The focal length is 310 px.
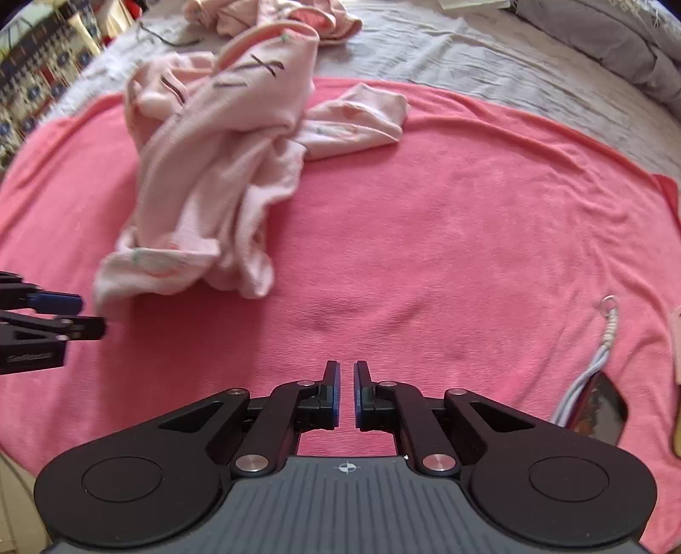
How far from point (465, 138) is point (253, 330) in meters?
0.289

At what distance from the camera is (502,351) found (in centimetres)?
23.5

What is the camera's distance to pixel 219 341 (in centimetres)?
23.0

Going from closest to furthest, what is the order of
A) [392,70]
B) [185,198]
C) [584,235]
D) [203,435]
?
[203,435], [185,198], [584,235], [392,70]

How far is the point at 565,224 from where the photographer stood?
0.910ft

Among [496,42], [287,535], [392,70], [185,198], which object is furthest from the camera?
[496,42]

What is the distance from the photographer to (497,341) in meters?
0.238

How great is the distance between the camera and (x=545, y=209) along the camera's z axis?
0.281m

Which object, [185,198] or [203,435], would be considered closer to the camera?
[203,435]

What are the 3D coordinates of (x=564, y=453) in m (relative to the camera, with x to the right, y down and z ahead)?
(0.047, 0.035, 0.051)

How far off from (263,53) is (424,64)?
0.263 metres

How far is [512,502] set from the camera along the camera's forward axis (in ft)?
0.137

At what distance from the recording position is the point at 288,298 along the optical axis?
9.53 inches

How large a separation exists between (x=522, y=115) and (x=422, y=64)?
0.147m

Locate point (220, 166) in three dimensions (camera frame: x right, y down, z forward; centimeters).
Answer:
(-8.6, -8.7, 19.2)

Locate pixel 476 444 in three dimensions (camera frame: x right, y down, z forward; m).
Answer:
(0.030, 0.035, 0.065)

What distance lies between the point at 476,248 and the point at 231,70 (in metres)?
0.246

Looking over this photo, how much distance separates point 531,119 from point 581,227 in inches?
6.15

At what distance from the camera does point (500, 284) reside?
0.832ft

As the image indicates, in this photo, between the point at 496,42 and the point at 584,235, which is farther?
the point at 496,42

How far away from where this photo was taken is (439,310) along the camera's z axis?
9.61 inches

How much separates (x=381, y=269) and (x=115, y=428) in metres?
0.271

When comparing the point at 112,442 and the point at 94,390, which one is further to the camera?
the point at 94,390
